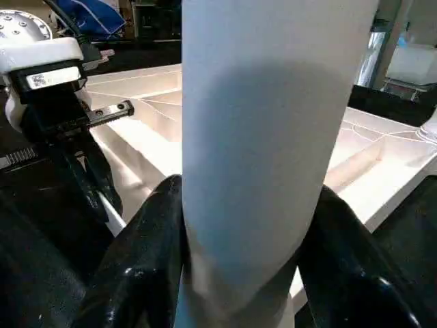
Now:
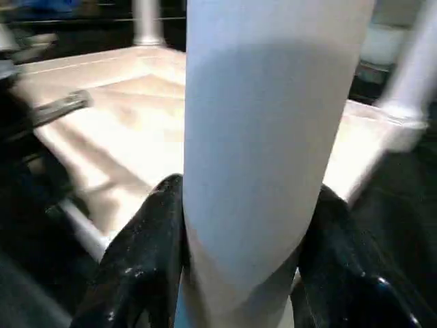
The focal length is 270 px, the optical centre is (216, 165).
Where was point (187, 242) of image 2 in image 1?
on the gripper
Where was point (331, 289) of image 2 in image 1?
on the gripper
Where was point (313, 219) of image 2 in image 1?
on the gripper
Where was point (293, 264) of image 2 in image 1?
on the gripper
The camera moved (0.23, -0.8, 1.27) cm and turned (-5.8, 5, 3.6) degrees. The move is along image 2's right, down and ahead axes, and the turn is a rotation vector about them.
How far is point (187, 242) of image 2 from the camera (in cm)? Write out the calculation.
Match in image 1: it moves with the camera, so can't triangulate
Depth by eye ≈ 7.3 cm
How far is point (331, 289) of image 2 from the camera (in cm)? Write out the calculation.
Match in image 1: it moves with the camera, so can't triangulate
Depth by eye ≈ 6.0 cm
